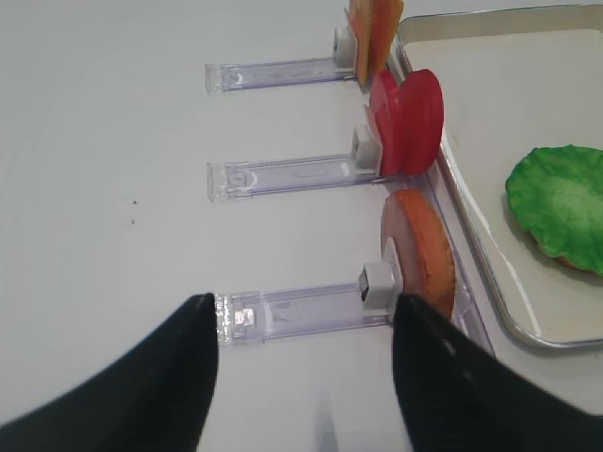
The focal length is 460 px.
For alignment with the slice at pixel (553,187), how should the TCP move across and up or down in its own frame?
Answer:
right by 199 mm, down by 50 mm
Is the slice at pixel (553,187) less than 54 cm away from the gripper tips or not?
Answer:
yep
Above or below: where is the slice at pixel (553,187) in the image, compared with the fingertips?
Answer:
above
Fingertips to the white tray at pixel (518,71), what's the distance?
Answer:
445 mm
